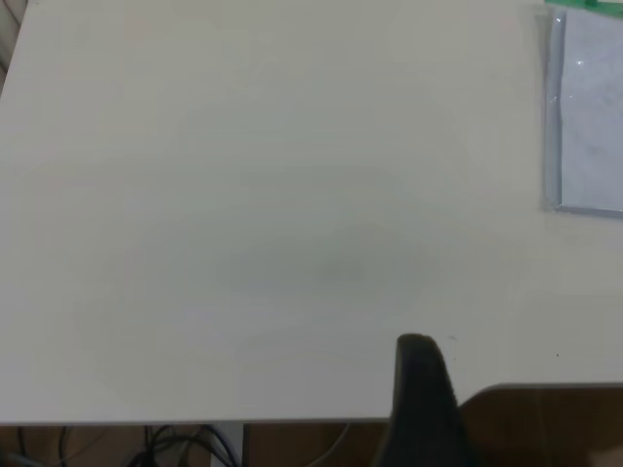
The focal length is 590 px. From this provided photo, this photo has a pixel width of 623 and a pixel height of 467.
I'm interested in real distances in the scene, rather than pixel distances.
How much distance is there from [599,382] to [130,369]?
35.0cm

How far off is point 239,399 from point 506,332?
0.21 metres

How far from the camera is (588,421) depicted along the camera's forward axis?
113.9 centimetres

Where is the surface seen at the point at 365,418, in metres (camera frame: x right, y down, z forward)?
(0.035, 0.131, 0.439)

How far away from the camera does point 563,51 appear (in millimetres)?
577

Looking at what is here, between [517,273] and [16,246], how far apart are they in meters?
0.41

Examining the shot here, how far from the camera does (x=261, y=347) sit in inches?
18.14

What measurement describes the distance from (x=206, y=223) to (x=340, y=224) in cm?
11.4

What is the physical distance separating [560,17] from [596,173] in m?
0.18

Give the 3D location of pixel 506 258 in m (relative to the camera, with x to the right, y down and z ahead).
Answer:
(0.155, 0.015, 0.492)

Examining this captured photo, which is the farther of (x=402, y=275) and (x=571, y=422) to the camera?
(x=571, y=422)

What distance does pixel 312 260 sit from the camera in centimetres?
49.2

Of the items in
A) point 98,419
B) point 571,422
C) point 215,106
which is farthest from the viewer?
point 571,422

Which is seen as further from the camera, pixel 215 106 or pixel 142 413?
pixel 215 106

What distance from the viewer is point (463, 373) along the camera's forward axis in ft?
1.48

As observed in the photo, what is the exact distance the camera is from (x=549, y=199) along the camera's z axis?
51.5 cm

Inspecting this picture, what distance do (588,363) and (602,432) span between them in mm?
799

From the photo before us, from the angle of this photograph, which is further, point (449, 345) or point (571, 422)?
point (571, 422)

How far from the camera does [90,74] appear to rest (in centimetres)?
58.1

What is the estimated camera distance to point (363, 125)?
1.801ft

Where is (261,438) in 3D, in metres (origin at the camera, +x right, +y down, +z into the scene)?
(-0.107, 0.375, 1.135)

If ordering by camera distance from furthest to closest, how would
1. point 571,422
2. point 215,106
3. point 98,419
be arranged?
point 571,422 → point 215,106 → point 98,419

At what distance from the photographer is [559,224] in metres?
0.50
